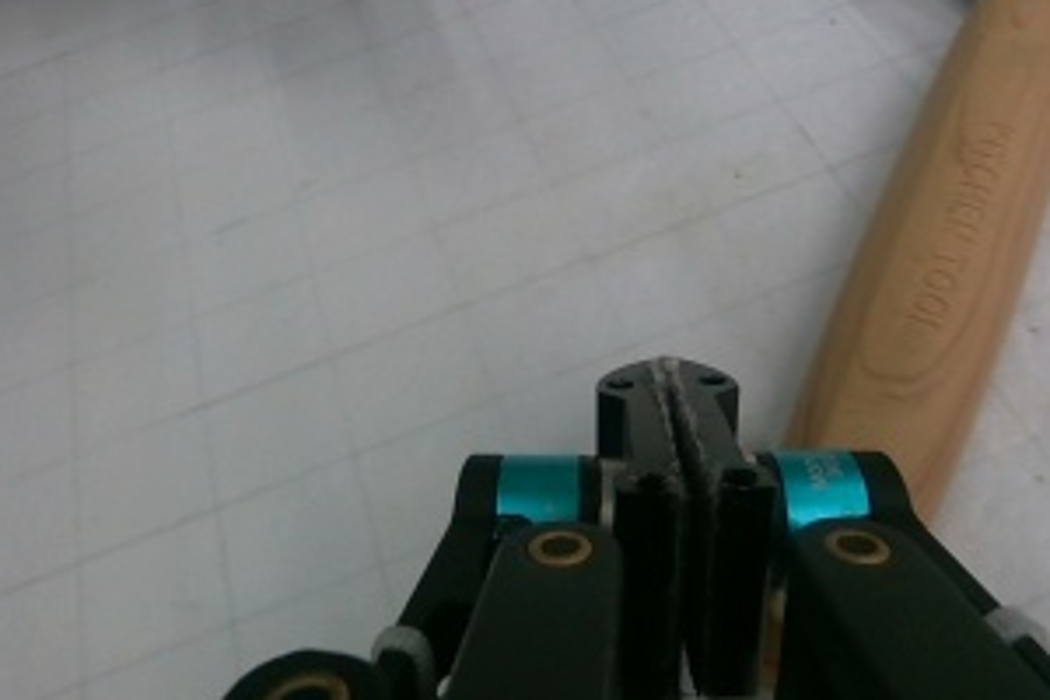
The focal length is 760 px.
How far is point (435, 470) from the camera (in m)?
0.120
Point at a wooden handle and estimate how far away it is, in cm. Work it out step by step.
Location: (922, 313)
Opposite edges: (880, 203), (1026, 262)
Size in the image = sqrt((1026 - 880)^2 + (262 - 203)^2) = 157 px
Real size ≈ 2.2 cm
Depth = focal length * real size / size in the image = 760 * 2.2 / 157 = 10.6 cm
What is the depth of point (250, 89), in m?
0.172
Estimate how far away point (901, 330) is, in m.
0.102
